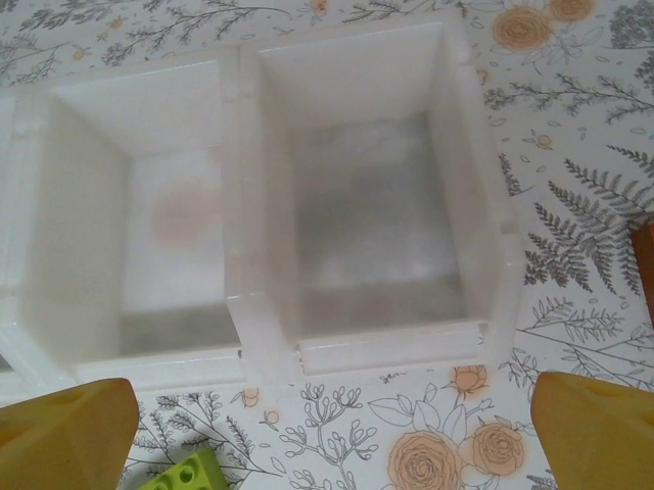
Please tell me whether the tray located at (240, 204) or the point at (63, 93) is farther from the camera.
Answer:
the point at (63, 93)
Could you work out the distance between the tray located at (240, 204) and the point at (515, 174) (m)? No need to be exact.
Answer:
0.18 m
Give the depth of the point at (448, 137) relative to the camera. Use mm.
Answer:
228 mm
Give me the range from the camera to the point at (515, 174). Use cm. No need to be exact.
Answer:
26 cm
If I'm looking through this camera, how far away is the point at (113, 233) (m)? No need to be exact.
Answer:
0.26 m
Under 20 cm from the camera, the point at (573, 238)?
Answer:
no
